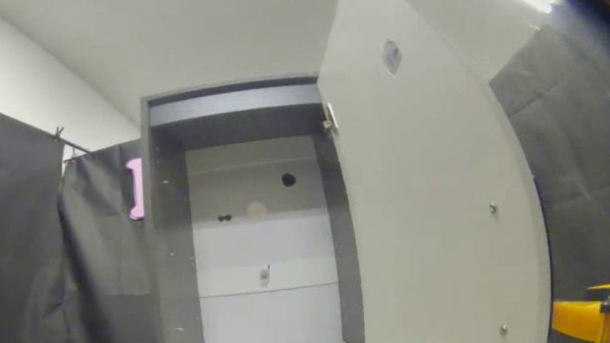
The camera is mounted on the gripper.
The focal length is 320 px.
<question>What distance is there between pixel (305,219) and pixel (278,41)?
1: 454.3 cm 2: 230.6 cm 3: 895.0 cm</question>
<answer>2</answer>
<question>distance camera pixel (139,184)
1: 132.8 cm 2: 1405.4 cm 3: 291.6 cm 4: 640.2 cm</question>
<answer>1</answer>
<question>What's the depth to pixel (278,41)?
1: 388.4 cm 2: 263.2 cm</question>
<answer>2</answer>
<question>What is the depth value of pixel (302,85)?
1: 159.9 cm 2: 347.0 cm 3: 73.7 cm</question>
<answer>3</answer>
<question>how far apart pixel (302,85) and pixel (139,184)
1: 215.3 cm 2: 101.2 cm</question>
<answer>2</answer>
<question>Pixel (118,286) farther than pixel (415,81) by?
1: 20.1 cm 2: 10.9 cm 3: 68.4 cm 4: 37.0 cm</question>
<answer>3</answer>
